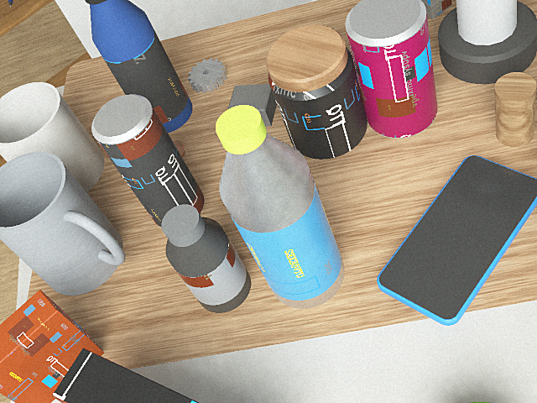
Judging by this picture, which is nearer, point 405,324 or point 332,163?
point 405,324

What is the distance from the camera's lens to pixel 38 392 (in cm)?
57.1

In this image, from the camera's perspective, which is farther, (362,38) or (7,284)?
(7,284)

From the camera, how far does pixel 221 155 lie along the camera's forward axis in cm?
70.0

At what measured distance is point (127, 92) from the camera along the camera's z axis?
2.297ft

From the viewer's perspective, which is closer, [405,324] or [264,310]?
[405,324]

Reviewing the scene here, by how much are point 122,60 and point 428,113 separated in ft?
0.94

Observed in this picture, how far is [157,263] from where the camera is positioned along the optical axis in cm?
64.4

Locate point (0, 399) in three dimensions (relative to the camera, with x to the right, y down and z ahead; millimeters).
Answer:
(-644, 474, 1694)

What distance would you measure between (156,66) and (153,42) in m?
0.02

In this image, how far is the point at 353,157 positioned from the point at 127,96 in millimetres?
213

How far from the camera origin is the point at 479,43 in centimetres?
64.3

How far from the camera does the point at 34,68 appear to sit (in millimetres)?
2436

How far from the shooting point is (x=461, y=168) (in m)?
0.60

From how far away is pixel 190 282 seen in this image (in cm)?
55.8

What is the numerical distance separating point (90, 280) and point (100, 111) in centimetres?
15.8

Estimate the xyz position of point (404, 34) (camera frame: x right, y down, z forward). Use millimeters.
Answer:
(107, -132, 556)

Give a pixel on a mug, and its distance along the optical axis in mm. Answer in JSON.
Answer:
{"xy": [53, 137], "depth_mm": 661}
